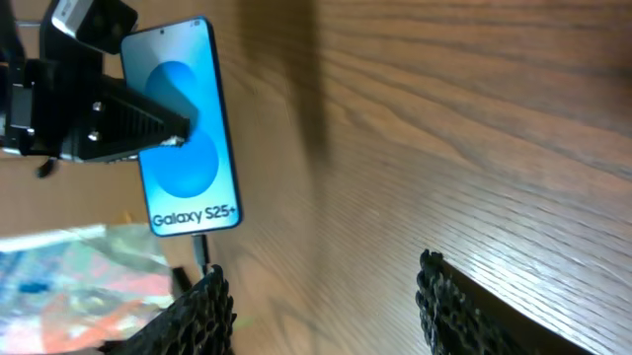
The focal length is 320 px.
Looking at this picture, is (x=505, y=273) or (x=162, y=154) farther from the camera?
(x=162, y=154)

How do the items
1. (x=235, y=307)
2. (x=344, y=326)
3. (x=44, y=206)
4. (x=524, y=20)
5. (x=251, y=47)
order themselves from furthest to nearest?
(x=44, y=206) → (x=235, y=307) → (x=251, y=47) → (x=344, y=326) → (x=524, y=20)

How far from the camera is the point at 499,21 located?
6.04 inches

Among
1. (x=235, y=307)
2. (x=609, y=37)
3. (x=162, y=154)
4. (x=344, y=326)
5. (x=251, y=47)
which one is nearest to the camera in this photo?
(x=609, y=37)

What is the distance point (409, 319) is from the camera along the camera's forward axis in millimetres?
209

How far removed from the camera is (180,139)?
232mm

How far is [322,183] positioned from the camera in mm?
269

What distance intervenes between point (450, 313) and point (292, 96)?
0.815 feet

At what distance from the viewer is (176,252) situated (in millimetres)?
677

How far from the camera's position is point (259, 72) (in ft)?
1.106

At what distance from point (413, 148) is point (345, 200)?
0.242 ft

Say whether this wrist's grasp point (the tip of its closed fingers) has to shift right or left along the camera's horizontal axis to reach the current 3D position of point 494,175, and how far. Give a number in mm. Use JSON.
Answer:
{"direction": "right", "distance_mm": 92}

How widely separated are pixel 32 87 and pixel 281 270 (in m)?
0.252

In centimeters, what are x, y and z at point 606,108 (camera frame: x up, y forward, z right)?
(2.7, 12.5, 11.6)

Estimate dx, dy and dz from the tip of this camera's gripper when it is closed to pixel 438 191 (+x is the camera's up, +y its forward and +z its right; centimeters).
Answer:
(2.6, 9.1, 7.3)

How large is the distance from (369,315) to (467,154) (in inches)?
5.49

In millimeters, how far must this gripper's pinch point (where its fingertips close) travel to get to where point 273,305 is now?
286

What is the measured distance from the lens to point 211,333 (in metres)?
0.078

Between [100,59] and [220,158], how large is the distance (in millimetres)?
123

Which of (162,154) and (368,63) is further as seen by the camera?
(162,154)

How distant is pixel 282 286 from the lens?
336mm

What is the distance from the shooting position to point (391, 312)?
221 mm

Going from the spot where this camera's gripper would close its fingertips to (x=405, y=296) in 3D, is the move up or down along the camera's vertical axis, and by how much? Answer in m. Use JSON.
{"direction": "down", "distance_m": 0.045}

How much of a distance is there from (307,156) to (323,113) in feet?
0.136

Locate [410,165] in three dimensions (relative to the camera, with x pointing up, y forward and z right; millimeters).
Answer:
(7, 200, 61)

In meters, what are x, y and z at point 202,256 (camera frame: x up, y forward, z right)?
(-0.063, 0.250, -0.086)

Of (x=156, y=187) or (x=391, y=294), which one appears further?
(x=156, y=187)
